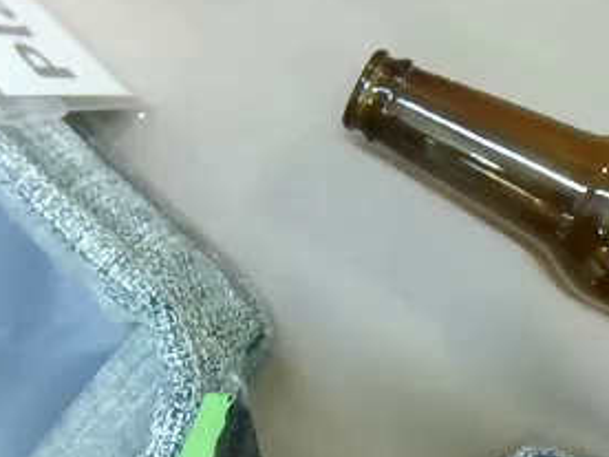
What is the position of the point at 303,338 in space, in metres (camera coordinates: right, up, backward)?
(-0.001, -0.035, -0.252)

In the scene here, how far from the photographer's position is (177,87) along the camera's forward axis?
261 millimetres

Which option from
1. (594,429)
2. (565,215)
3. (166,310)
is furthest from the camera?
(594,429)

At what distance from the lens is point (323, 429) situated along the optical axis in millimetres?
249

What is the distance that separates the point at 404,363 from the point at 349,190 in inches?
2.26

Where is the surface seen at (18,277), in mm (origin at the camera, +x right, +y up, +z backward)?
(-90, -15, -240)

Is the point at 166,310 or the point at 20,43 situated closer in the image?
the point at 166,310

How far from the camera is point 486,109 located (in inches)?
8.61

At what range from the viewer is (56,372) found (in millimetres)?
234

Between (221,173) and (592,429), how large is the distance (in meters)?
0.147

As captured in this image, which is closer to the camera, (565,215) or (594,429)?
(565,215)

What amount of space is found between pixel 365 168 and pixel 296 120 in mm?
27

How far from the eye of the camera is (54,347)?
0.235 meters

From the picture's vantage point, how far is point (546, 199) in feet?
0.695

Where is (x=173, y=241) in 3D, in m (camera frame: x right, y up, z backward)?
(-0.036, -0.004, -0.216)

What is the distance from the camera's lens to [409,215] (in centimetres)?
25.4

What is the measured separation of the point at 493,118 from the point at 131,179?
0.118 m

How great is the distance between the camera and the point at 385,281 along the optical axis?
252 mm

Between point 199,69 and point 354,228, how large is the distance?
73mm

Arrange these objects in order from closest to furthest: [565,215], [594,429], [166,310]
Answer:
[166,310]
[565,215]
[594,429]

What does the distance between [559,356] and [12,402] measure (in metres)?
0.175

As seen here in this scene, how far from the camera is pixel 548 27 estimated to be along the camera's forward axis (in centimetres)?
25.7

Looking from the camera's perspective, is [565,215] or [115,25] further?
[115,25]
